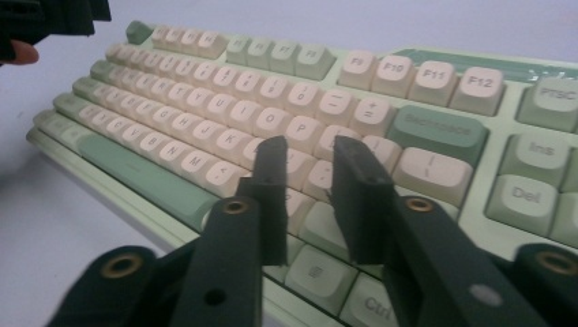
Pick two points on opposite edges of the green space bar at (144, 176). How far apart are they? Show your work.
Physical size ~ 1.8 cm
Edge pixels: (136, 193), (152, 163)
Size in pixels = sqrt((152 - 136)**2 + (193 - 163)**2) = 34 px
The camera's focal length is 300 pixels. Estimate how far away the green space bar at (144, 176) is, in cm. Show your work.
Depth = focal length * physical size / size in pixels = 300 * 1.8 / 34 = 15.9 cm
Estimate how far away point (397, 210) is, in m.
0.072
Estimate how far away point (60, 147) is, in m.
0.202
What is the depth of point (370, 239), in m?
0.079
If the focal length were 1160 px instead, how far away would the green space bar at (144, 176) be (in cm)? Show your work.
Depth = focal length * physical size / size in pixels = 1160 * 1.8 / 34 = 61.4 cm
